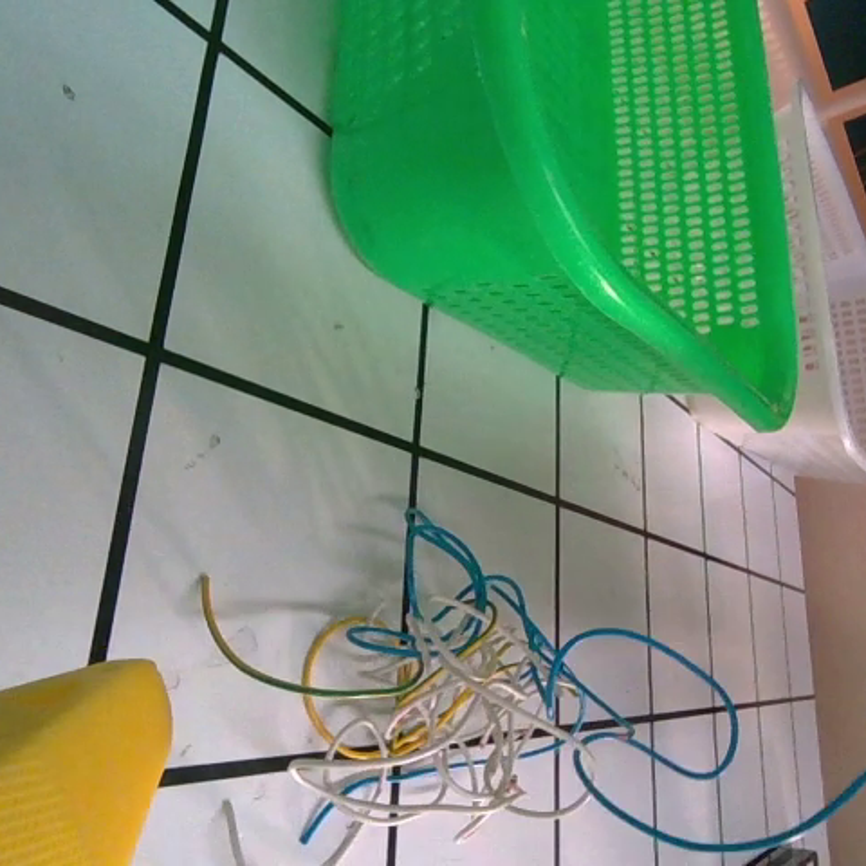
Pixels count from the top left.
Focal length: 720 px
The white basket at (841,432) is located 38.0 centimeters from the end effector's fingertips.
Relative to where the jaws point in the wrist view, the green basket at (556,170) is 5.4 centimeters up.
The left/right gap between the gripper fingers and the green basket at (556,170) measures 0.9 centimeters right.
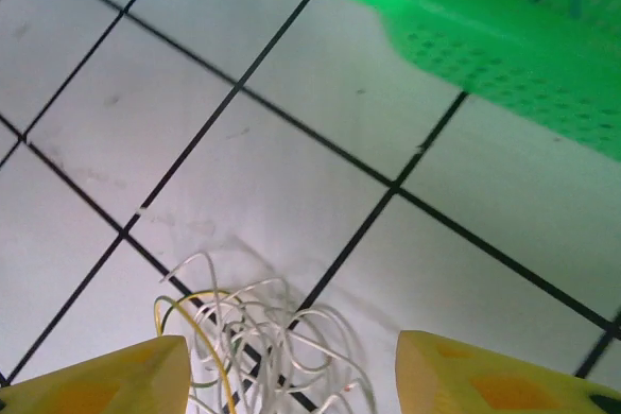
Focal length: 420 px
The green basket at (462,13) is located 9.2 centimeters from the end effector's fingertips.
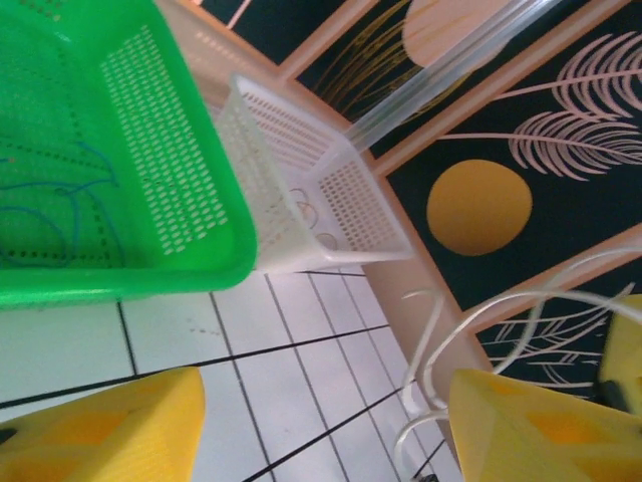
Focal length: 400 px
The green basket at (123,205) is located 32.7 centimeters from the end effector's fingertips.
